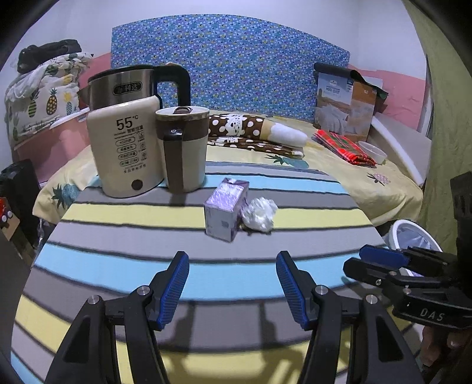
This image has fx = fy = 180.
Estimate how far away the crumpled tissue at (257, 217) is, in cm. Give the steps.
Physical span ~ 4.6 cm
Endpoints: (254, 230), (262, 197)
Apparent span = sqrt((262 - 254)**2 + (230 - 197)**2) = 34 px
Distance = focal length * physical span / apparent span = 180 * 4.6 / 34 = 24.4 cm
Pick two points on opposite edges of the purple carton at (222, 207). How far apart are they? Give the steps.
Physical span ~ 8.1 cm
Endpoints: (214, 238), (231, 178)
Apparent span = sqrt((231 - 214)**2 + (238 - 178)**2) = 62 px
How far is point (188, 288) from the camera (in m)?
0.17
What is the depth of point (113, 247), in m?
0.20
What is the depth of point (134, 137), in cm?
23.2
